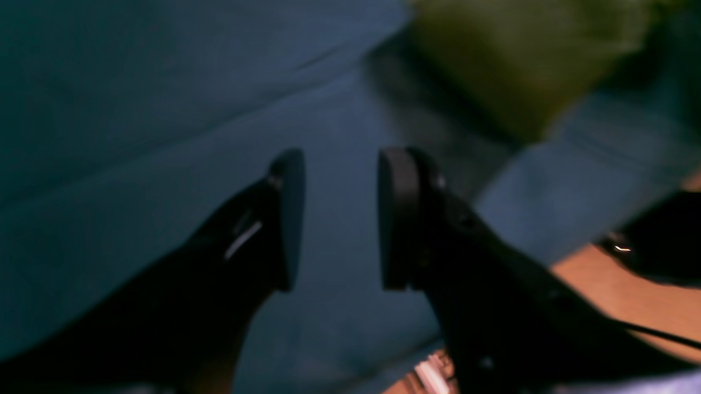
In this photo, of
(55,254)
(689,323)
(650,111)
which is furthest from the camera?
(689,323)

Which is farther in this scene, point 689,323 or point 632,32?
point 689,323

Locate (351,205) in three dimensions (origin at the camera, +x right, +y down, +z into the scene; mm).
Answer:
(1, 5, 195)

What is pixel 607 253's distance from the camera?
1.073 metres

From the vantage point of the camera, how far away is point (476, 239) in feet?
0.243

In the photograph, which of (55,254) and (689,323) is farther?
(689,323)

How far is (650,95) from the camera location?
22.7 cm

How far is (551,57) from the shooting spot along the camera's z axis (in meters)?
0.183

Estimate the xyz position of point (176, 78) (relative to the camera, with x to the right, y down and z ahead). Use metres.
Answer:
(-0.100, -0.068, 0.191)

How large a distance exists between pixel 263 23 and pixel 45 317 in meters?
0.203

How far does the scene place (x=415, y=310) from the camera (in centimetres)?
19.4

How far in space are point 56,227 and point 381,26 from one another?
219 millimetres

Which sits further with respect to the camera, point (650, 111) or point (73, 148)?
point (650, 111)

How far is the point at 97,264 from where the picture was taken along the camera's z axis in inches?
6.95

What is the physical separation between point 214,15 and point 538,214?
0.766ft

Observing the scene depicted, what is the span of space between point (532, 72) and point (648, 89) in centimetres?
11.7

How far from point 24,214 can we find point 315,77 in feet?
0.576

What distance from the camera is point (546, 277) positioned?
0.063 m

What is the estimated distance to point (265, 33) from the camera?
20.0 centimetres

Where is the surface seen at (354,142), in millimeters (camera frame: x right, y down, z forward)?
(2, -33, 198)

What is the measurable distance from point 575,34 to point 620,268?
3.998ft

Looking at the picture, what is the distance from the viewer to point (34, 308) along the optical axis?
0.172 meters

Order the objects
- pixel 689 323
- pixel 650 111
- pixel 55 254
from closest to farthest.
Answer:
pixel 55 254 < pixel 650 111 < pixel 689 323
